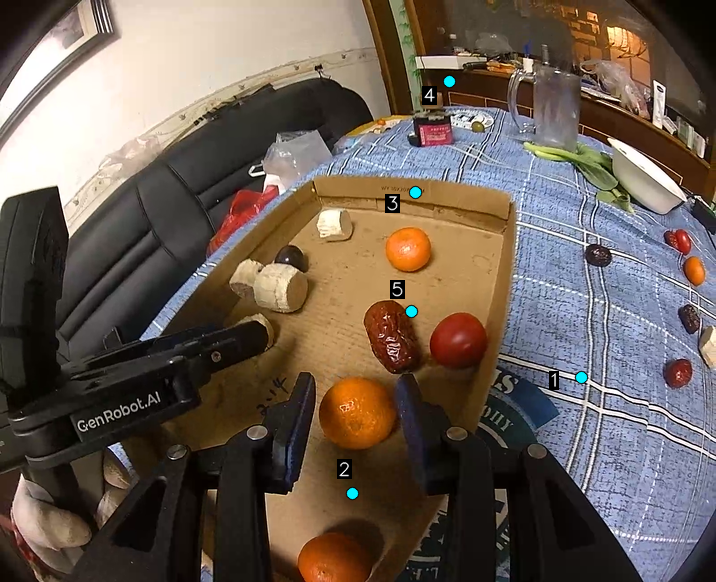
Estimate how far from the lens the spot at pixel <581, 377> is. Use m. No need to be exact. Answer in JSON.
{"answer_m": 0.12}
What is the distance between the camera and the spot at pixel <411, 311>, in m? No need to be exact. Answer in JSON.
{"answer_m": 0.18}
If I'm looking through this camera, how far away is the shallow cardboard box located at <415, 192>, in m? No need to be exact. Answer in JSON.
{"answer_m": 0.23}
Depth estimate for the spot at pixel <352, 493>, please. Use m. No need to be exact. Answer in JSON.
{"answer_m": 0.12}
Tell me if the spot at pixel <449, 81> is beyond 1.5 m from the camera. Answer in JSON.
{"answer": false}
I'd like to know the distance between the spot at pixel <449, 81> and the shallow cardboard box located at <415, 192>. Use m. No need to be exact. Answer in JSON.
{"answer_m": 1.05}
